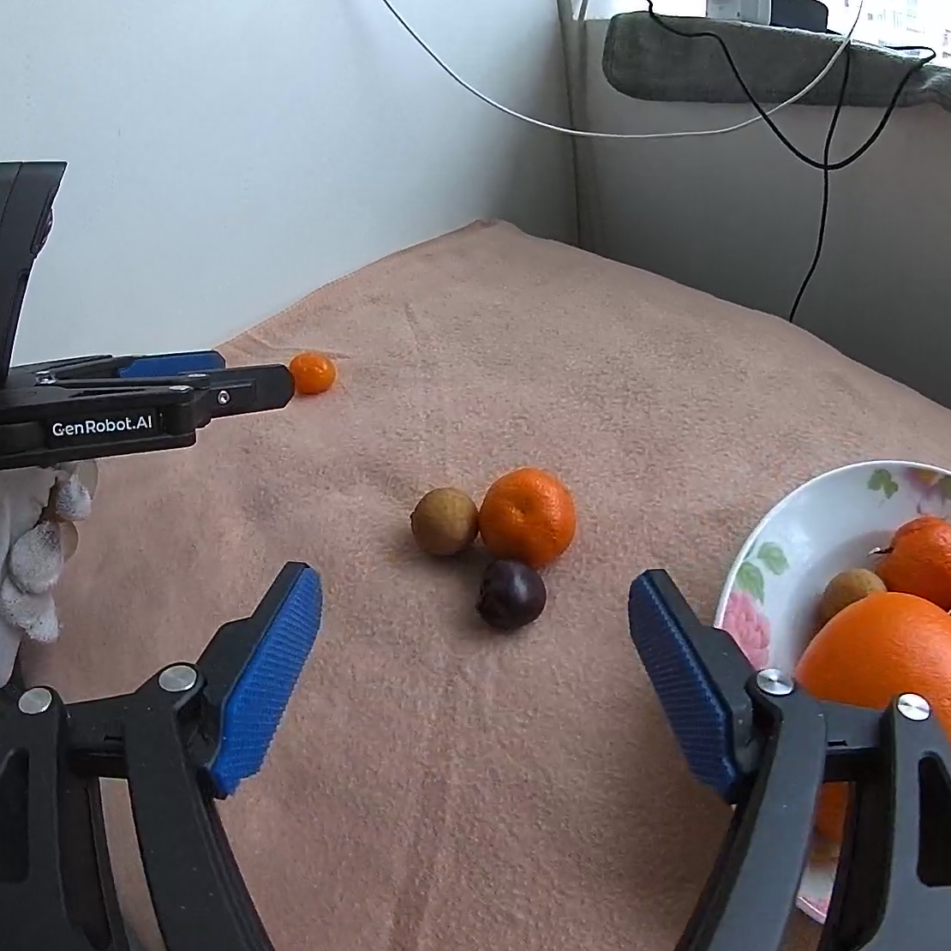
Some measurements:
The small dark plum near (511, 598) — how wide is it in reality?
23 millimetres
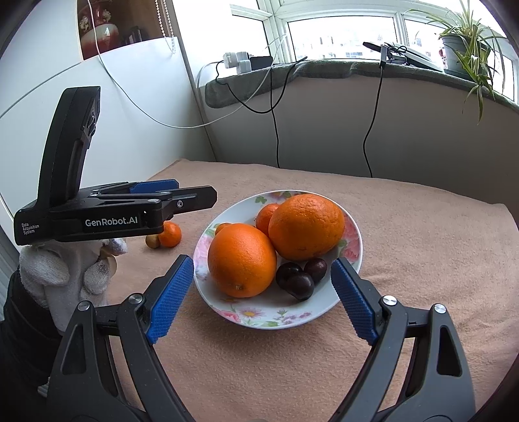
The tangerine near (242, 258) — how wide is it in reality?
60 millimetres
